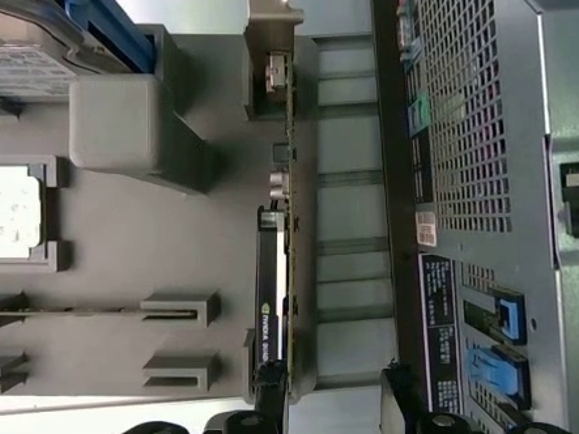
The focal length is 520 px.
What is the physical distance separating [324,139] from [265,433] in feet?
0.741

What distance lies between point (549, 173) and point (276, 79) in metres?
0.124

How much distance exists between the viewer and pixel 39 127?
0.978ft

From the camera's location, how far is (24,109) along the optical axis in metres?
0.298

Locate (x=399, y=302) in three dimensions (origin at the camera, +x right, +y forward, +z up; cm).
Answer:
(6.1, 28.5, -4.8)

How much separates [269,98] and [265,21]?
100mm

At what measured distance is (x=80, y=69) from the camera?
0.225 metres

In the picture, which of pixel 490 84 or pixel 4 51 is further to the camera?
pixel 4 51

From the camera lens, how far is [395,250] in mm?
285

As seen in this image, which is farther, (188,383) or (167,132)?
(188,383)

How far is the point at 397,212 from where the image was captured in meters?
0.284

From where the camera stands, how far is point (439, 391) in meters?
0.283

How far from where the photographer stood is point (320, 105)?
0.995 feet

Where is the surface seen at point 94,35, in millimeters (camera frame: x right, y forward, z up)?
(-73, 197, 68)

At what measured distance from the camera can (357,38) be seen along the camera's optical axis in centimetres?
30.2

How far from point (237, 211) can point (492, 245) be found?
0.519 feet

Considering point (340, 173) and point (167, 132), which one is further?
point (340, 173)

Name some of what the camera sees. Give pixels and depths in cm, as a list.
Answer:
- case wall (479, 106): 18.1 cm
- gpu (279, 249): 22.1 cm
